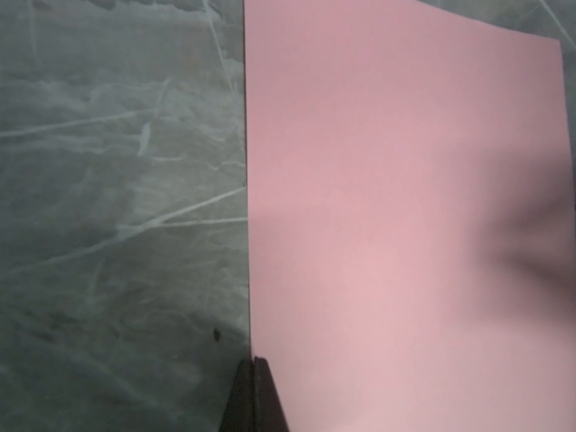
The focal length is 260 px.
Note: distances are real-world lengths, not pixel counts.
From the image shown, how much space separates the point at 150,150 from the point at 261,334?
0.243ft

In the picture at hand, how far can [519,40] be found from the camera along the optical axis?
177 mm

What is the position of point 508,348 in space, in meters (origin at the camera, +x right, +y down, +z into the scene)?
(0.105, 0.060, 0.139)

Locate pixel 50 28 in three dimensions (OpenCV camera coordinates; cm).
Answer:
(-7.7, -5.7, 7.8)

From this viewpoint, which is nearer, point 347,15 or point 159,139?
point 159,139

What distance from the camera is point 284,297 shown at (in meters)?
0.102

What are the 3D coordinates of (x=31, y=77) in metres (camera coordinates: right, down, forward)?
(-0.081, -0.041, 0.074)

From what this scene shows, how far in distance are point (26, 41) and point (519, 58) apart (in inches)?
9.49

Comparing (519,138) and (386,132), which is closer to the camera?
(386,132)

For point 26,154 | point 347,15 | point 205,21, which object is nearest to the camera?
point 26,154

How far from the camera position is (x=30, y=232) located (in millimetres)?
71

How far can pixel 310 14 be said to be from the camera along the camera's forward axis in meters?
0.115

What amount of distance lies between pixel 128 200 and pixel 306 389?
0.306 feet

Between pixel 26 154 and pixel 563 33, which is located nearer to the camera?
pixel 26 154

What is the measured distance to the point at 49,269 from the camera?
7.2 cm

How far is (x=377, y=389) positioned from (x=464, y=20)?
7.11 inches

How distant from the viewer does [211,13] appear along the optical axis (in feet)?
0.329

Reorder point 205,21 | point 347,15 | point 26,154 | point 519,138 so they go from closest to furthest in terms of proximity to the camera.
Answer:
point 26,154
point 205,21
point 347,15
point 519,138

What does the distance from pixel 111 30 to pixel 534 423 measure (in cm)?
24.4

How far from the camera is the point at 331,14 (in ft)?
0.389

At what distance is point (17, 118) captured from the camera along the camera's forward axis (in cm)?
7.2

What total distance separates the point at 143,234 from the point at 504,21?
0.747 ft

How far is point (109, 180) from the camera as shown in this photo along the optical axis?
0.267 feet
